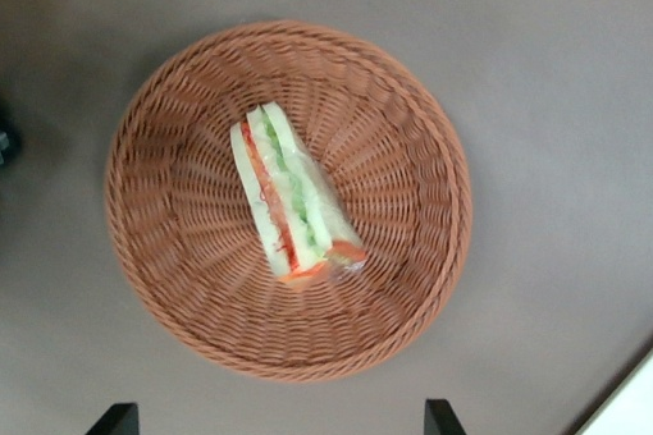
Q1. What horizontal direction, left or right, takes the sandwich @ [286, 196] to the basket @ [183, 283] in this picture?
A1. left

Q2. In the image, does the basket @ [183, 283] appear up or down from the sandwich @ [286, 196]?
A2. down

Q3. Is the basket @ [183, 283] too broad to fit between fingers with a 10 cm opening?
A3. yes

